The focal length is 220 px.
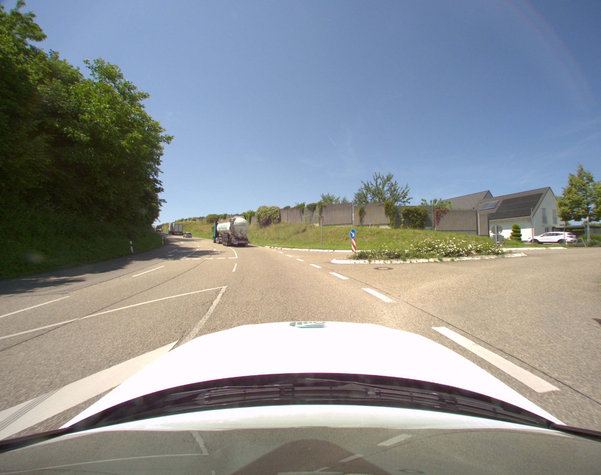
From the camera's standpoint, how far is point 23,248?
1085 centimetres

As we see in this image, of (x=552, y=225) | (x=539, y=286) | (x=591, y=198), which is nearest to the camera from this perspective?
(x=539, y=286)

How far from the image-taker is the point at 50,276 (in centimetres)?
910

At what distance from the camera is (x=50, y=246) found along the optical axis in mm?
12317

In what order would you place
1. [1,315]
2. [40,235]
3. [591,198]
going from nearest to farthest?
1. [1,315]
2. [40,235]
3. [591,198]

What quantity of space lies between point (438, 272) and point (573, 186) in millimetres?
27394

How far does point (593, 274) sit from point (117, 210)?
31628mm

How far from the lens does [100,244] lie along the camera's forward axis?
16754mm

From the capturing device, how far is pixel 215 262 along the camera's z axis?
516 inches

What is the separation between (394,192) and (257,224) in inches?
1161

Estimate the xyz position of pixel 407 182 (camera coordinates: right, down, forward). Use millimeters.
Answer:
(14349, -7379, 31447)

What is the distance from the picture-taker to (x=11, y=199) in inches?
495

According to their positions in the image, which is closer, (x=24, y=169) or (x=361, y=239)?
(x=24, y=169)

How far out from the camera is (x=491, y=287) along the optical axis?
6015mm

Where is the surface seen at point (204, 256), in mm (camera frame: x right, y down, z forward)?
(-6880, 1360, 15375)

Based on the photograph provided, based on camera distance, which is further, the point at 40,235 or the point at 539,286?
the point at 40,235

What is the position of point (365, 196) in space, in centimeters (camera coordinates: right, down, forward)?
(882, -566, 3254)

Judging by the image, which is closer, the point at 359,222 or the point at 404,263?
the point at 404,263

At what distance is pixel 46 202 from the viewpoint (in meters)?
14.1

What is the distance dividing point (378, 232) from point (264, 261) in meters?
17.4

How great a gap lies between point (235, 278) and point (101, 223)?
750 inches

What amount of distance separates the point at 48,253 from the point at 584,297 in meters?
20.8

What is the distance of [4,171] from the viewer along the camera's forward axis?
1064 centimetres
